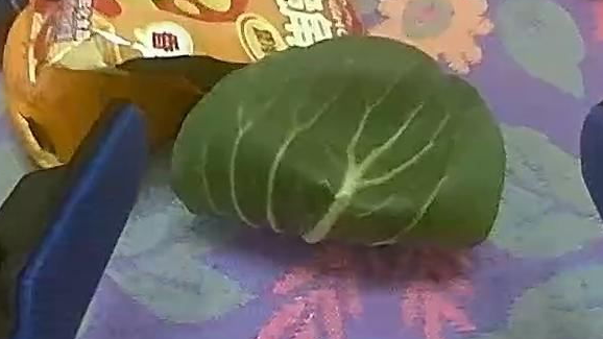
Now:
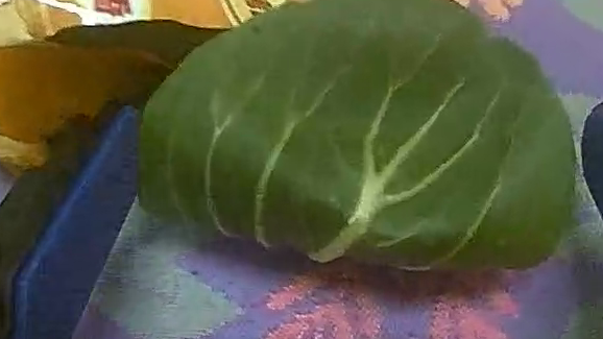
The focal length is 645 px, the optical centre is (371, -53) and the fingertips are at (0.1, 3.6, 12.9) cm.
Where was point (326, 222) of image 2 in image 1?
[319, 200]
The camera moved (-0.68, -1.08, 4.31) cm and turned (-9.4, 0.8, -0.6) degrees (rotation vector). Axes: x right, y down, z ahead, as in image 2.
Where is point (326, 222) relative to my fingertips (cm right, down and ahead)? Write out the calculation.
Match in image 1: (319, 200)
Lens distortion: large, but it mostly cancels out here
Corrected for the turn = (319, 200) rotated by (9.4, -0.8, 0.6) degrees = (311, 84)
Shift in y = 84 - 222 = -138 px
Pixels from centre = 84 - (-53) = 137 px
Depth = (focal length · move down - pixels from centre · move ahead) / shift = (645 · (-1.08) - 137 · 4.31) / (-138) = (-696.6 - 590.47) / (-138) = -1287.07 / (-138) = 9.3 cm
Right of the camera ≈ -0.7 cm
Down from the camera ≈ 4.3 cm
Offset = (right, down, depth) - fingertips = (-0.7, 4.3, 9.3) - (0.1, 3.6, 12.9) = (-0.8, 0.7, -3.6) cm
Would the fingertips close on that exact spot? maybe
